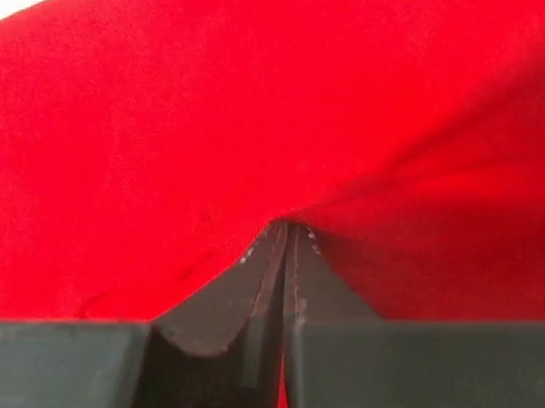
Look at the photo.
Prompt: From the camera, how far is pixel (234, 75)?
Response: About 138 mm.

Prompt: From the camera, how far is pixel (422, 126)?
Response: About 120 mm.

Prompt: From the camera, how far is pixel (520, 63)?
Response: About 106 mm.

